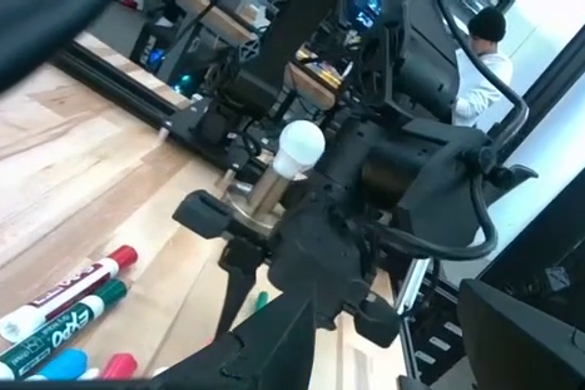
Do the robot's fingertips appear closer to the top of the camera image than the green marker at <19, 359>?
yes
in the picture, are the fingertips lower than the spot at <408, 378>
no
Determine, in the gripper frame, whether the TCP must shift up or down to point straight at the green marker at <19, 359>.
down
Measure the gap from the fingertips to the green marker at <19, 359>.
approximately 24.6 centimeters
